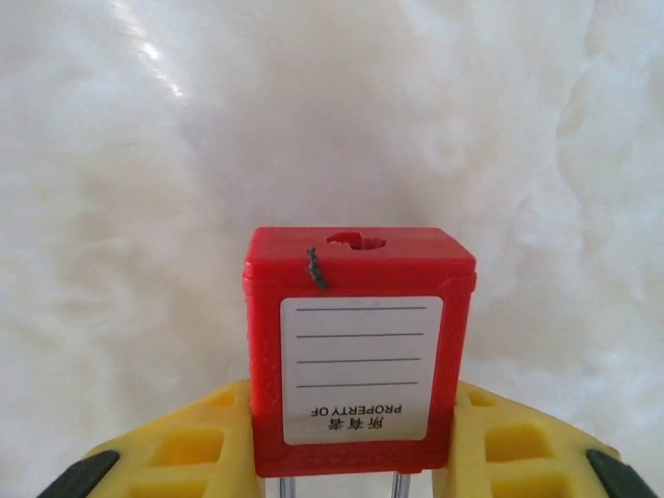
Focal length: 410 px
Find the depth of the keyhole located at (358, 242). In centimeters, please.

Roughly 7.3 cm

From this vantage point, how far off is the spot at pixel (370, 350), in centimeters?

Roughly 6.9 cm

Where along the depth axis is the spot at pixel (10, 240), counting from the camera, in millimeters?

Roughly 100 mm

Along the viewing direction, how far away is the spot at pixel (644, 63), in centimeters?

Roughly 11.8 cm

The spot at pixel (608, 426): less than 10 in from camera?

Yes

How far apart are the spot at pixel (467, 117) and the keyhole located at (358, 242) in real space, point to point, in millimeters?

Roughly 63 mm

